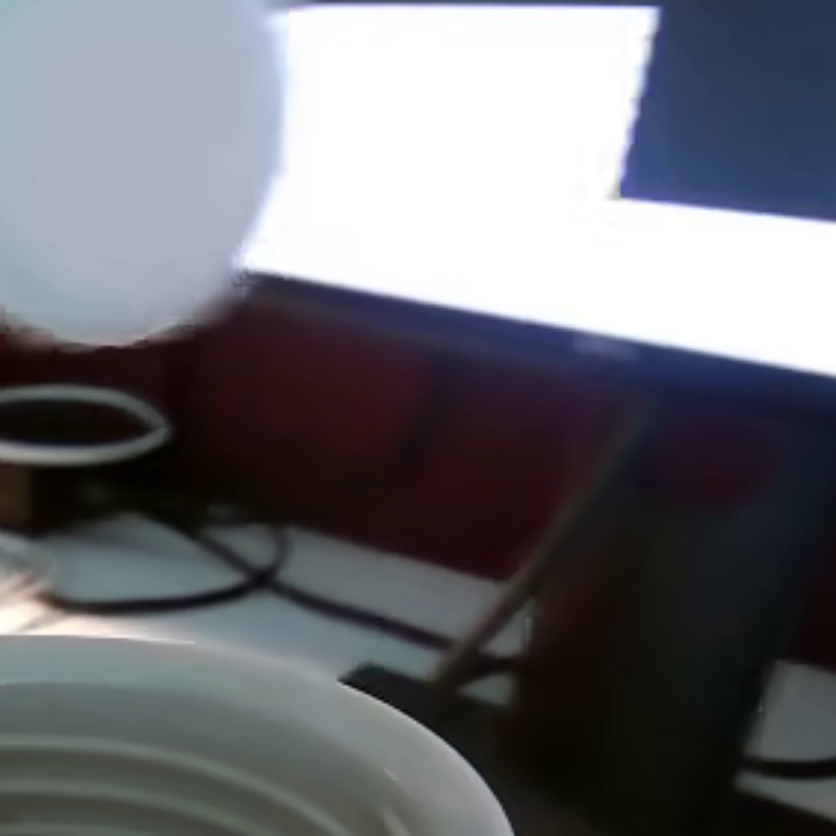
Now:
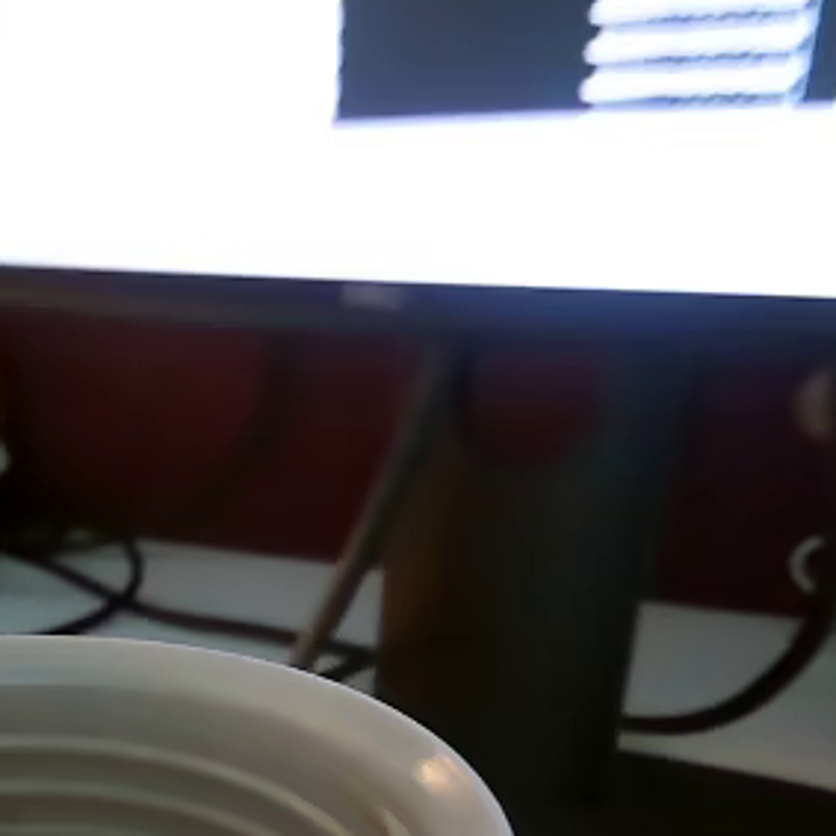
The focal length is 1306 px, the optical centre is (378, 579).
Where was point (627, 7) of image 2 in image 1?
out of view
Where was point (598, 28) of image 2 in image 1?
out of view
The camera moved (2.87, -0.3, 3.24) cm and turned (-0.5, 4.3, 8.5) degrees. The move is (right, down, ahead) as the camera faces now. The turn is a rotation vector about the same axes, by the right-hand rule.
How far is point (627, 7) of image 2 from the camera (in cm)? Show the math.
In image 1: out of view, so can't triangulate
Depth ≈ 22.2 cm
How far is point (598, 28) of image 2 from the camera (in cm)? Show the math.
In image 1: out of view, so can't triangulate
Depth ≈ 22.7 cm
